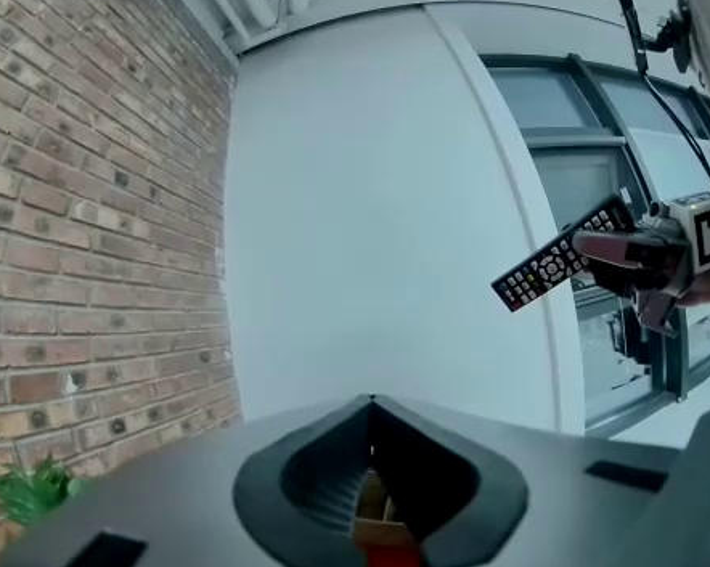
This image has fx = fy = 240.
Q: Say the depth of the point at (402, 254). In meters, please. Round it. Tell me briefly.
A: Relative to the camera, the point at (402, 254) sits at a depth of 0.73 m.
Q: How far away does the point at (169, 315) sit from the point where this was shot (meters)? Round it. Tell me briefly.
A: In this image, the depth of the point at (169, 315) is roughly 0.60 m.
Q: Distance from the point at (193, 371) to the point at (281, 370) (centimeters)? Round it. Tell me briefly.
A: The distance separating the point at (281, 370) and the point at (193, 371) is roughly 28 cm.
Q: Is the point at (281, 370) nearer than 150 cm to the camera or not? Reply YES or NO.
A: YES
